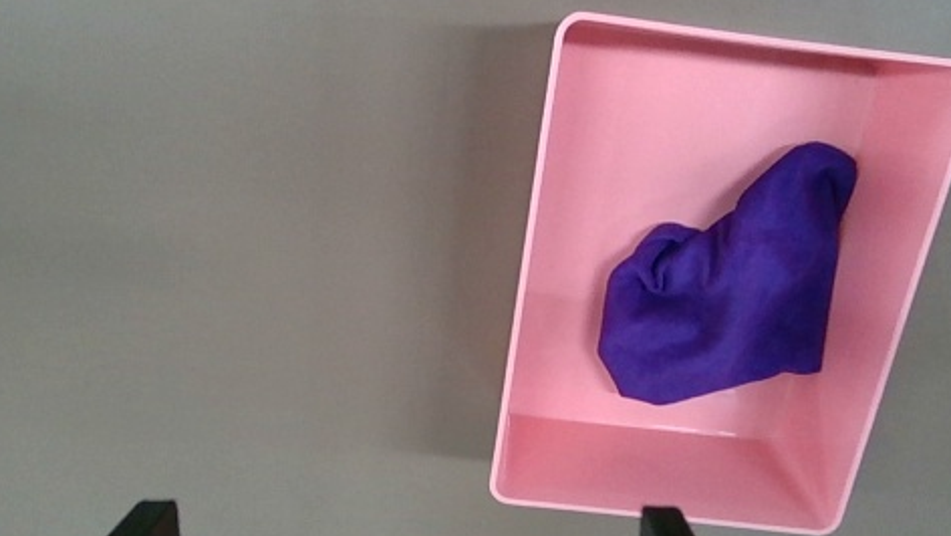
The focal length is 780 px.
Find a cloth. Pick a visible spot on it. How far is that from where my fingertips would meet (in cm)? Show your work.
Where the fingertips would meet: at (419, 522), depth ≈ 16.4 cm
Cloth: at (718, 307), depth ≈ 53.9 cm
Ahead = object depth − fingertip depth = 53.9 − 16.4 = 37.5 cm
Right of the fingertips ≈ 18.2 cm
Down from the fingertips ≈ -1.2 cm
Straight-line distance = √(ahead² + right² + down²) = √(37.5² + 18.2² + (-1.2)²) = 41.7 cm
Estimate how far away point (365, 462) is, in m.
0.637
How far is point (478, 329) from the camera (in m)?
0.595
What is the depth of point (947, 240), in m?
0.565
